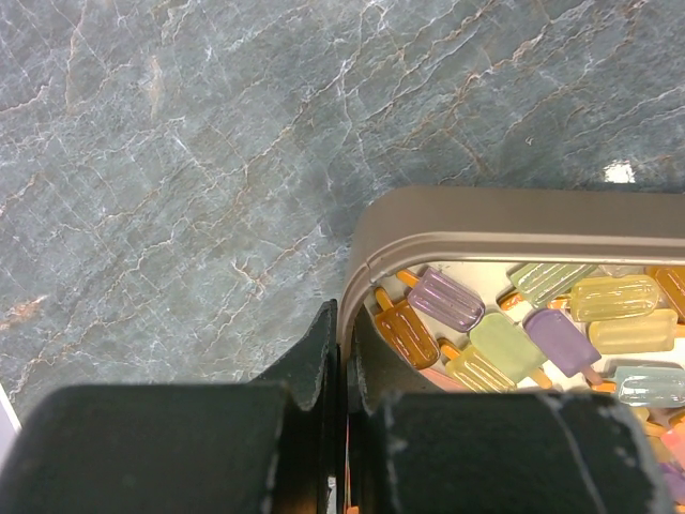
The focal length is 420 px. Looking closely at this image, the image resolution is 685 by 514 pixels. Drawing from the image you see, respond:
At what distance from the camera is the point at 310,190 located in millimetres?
191

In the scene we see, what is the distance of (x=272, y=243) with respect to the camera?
0.202 metres

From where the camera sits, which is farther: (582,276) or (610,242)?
(582,276)

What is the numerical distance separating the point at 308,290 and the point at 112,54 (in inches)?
5.76

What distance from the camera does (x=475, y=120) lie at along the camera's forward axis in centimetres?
16.8

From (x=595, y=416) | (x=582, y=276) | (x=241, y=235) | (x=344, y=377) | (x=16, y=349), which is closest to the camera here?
(x=595, y=416)

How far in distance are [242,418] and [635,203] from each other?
0.153 metres

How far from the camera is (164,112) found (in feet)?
0.652

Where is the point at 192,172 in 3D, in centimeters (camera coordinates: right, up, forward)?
(-7.6, 4.1, 20.3)

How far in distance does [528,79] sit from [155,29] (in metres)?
0.164

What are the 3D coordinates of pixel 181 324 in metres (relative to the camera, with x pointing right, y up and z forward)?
(-0.091, -0.036, 0.227)

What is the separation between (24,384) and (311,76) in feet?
0.873

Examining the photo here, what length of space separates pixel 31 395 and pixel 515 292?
30.0 cm

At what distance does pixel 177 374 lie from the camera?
235mm

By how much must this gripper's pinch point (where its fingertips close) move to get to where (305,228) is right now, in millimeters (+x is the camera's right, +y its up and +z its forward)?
(-18, 32, 47)

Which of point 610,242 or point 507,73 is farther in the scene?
point 507,73

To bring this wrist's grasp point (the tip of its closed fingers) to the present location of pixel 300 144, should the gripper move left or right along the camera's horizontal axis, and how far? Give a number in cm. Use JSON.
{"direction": "left", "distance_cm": 2.0}

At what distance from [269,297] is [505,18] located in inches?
6.17

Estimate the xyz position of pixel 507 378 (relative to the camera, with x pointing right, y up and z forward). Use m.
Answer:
(0.063, -0.047, 0.165)

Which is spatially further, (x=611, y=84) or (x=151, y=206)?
(x=151, y=206)

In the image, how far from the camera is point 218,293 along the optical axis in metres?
0.216

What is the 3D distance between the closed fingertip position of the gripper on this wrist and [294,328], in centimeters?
6.8

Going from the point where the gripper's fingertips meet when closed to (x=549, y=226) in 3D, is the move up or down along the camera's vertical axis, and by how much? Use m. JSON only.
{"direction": "up", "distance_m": 0.027}

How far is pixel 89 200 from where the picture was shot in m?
0.221

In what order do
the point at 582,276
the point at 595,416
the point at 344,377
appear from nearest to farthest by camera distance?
the point at 595,416 < the point at 344,377 < the point at 582,276

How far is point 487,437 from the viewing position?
0.032m

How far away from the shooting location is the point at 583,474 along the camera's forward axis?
3.0 cm
